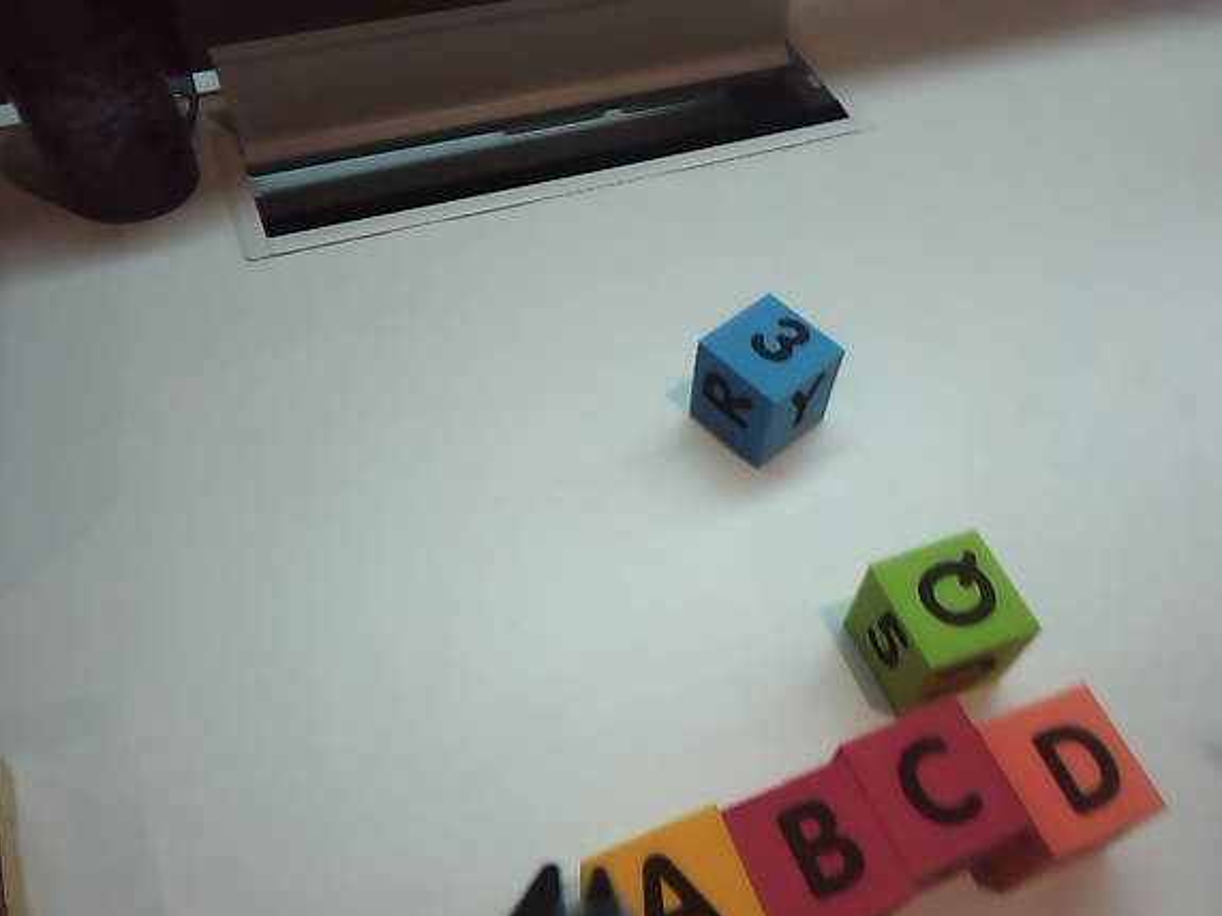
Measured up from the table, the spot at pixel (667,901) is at 5.1 cm.
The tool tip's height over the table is 28.4 cm.
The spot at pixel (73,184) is 2.2 cm above the table.
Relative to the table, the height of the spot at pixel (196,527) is 0.0 cm.
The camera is 38.4 cm above the table.
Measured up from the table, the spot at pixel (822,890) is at 5.1 cm.
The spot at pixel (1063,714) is 5.1 cm above the table.
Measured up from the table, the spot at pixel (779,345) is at 5.0 cm.
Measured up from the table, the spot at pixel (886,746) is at 5.0 cm.
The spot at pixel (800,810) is 5.1 cm above the table.
